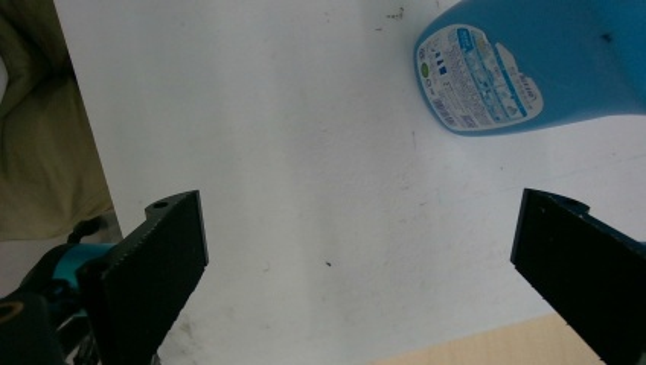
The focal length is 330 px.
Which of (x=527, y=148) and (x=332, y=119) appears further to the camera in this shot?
(x=527, y=148)

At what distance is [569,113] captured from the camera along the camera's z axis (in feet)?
0.487

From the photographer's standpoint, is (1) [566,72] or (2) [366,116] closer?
(1) [566,72]

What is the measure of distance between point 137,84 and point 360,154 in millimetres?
174

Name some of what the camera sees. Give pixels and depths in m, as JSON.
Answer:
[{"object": "bottle", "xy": [534, 67], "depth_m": 0.150}]

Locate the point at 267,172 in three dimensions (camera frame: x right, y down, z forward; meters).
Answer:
(-0.043, -0.007, 0.257)

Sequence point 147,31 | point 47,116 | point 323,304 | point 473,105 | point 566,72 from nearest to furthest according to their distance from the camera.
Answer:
point 566,72 < point 473,105 < point 147,31 < point 323,304 < point 47,116

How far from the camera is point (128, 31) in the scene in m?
0.237

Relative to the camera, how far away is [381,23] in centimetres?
25.5

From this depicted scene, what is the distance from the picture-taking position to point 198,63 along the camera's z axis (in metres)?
0.244

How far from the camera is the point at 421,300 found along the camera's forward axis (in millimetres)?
282

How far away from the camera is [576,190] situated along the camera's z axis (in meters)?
0.288

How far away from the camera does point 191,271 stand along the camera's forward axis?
0.090 meters

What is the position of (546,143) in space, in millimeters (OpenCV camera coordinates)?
(190, -33, 280)

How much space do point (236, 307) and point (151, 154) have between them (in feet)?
0.450

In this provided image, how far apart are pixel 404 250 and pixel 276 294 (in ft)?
0.365

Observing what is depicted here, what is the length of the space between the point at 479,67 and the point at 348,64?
3.98 inches

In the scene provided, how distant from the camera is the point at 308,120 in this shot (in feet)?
0.842
